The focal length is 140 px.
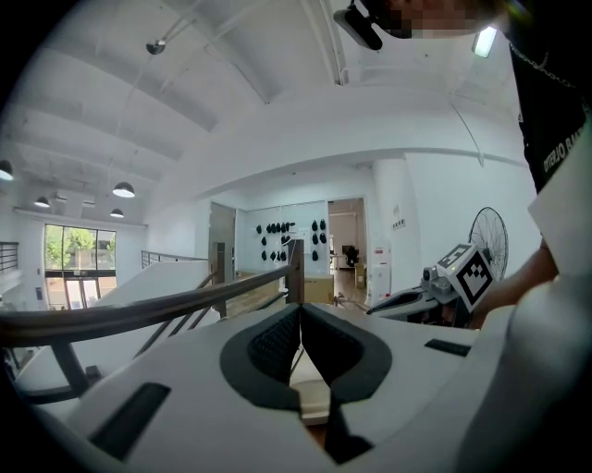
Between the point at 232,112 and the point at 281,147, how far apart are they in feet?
5.440

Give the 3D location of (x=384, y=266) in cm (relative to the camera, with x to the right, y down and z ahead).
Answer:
(139.0, 49.9, 198.8)

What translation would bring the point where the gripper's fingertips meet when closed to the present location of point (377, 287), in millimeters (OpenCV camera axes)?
(1296, 797, 1885)

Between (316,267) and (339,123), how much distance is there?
9.289 ft

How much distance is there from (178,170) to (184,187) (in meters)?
0.911

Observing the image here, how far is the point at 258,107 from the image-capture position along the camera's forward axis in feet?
5.924

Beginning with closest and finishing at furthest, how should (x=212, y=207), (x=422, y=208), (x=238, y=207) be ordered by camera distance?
(x=422, y=208) < (x=212, y=207) < (x=238, y=207)

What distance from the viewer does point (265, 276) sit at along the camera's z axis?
0.914m

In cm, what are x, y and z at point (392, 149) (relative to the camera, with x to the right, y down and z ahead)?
(94.9, -86.0, 109.7)

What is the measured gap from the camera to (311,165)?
1.518 meters

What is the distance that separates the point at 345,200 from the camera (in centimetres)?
345.0

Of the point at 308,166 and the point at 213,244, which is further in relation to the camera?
the point at 213,244

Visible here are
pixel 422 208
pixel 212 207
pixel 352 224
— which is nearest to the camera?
pixel 422 208

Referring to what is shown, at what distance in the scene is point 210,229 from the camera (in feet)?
10.088

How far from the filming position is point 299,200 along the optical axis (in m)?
3.564

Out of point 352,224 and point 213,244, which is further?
point 352,224

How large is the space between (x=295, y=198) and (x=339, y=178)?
3.985 feet

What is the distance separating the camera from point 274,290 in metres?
3.196

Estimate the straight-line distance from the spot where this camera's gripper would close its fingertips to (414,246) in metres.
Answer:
1.532

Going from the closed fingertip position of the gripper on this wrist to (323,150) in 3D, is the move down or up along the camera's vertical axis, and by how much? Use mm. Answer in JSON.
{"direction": "up", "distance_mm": 977}

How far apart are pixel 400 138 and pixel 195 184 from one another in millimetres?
3225

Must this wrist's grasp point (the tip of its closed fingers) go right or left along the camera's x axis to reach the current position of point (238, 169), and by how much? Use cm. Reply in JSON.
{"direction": "left", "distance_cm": 85.3}

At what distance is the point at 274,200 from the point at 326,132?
8.731 ft

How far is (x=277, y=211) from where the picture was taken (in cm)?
376.9

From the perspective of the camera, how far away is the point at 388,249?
2011mm

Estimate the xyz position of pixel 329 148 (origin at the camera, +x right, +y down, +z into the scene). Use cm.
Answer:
(34.9, -93.5, 133.1)

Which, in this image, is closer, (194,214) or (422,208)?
(422,208)
